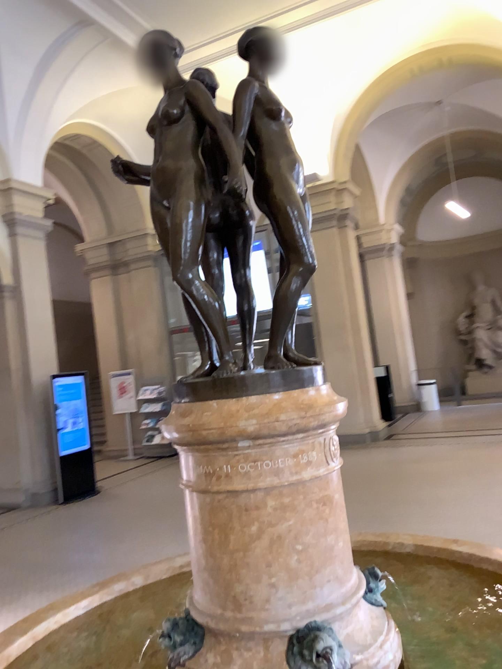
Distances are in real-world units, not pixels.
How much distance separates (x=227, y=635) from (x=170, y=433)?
52cm

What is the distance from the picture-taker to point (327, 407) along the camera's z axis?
4.71 ft

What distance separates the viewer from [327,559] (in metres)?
1.41

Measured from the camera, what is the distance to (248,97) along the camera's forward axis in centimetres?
154

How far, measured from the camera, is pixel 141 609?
2145mm

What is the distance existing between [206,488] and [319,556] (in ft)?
1.08

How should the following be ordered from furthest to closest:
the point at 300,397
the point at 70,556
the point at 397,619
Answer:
the point at 70,556
the point at 397,619
the point at 300,397

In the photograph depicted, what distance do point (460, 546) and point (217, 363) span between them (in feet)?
4.17

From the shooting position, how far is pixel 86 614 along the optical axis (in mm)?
2055

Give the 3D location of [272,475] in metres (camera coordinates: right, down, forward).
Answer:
(0.05, 0.35, 1.38)

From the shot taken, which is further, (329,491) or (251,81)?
(251,81)

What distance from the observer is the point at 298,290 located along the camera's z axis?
148 centimetres

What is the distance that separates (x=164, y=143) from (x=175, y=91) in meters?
0.15

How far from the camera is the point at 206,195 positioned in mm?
1551

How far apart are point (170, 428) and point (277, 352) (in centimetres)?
35

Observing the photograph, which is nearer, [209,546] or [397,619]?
[209,546]

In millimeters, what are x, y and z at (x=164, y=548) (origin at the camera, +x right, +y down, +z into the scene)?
(-388, 963, 2473)

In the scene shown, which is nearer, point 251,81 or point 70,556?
point 251,81

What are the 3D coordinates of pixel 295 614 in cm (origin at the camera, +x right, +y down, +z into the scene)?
(11, 68, 135)

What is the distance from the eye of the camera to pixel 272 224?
4.93 ft

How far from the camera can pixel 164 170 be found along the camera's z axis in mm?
1491

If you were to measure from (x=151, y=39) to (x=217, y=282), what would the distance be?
685 millimetres

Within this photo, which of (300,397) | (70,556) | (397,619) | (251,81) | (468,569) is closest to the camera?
(300,397)
